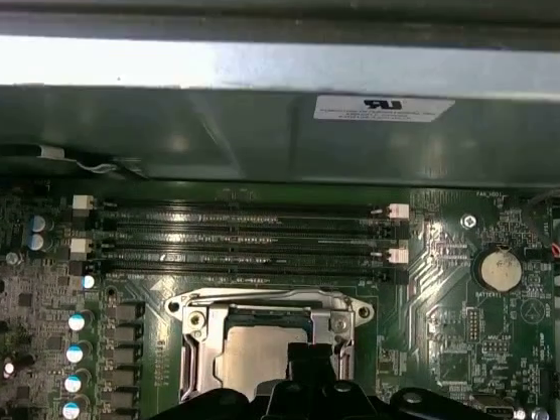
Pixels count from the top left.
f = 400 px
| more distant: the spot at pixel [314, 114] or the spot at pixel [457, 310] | spot at pixel [457, 310] |
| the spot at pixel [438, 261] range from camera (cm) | 20 |
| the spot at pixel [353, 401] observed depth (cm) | 11 |
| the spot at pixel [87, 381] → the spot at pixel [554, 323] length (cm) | 23 |
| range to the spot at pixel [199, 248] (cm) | 20 |
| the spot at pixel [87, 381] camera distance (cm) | 19 |
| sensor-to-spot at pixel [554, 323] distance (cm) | 20 |
